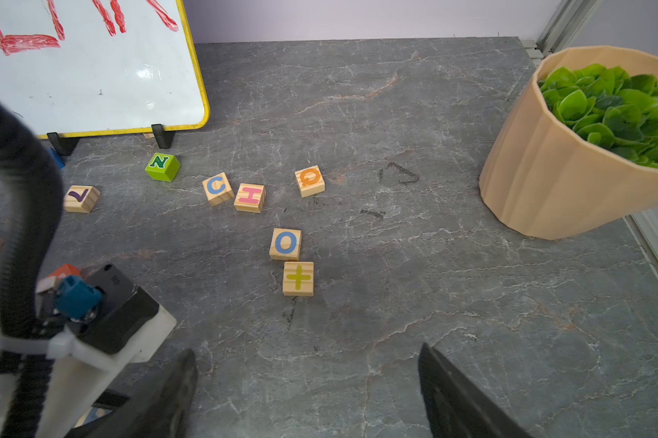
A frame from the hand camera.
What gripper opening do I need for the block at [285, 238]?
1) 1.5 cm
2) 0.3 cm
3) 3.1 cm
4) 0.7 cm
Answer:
3)
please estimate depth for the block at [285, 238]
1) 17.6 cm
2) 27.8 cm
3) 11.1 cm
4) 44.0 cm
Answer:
2)
